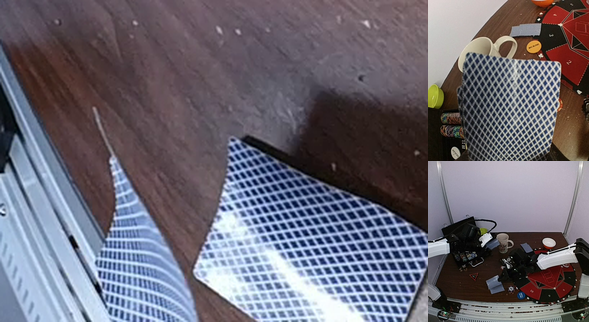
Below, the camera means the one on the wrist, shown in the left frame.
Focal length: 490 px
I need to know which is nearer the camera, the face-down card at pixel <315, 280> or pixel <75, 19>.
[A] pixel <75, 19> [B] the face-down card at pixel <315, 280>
B
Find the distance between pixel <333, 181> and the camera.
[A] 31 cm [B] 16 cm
B
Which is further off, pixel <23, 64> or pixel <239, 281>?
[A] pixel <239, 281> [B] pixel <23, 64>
B
